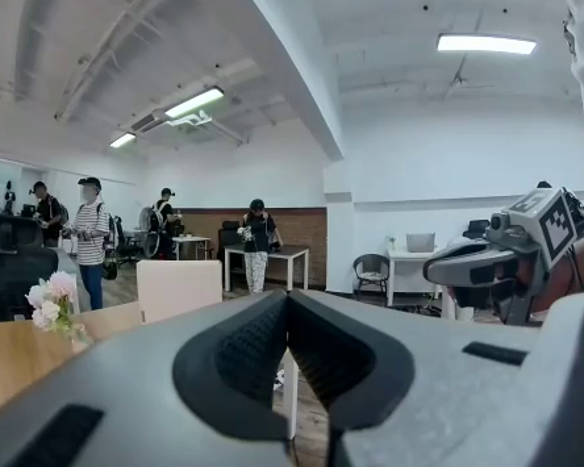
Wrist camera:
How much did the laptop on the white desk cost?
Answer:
The photo can't tell me that.
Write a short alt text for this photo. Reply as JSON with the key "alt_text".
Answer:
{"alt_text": "Wide-angle view past a gripper into a white-walled room with desks, chairs and several people standing"}
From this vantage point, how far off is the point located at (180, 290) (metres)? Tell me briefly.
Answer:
0.54m, roughly.
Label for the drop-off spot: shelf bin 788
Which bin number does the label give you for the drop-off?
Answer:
788
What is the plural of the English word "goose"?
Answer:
Geese
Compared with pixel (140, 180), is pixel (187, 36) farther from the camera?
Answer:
No
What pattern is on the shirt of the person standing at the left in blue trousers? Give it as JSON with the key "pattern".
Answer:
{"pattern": "stripes"}
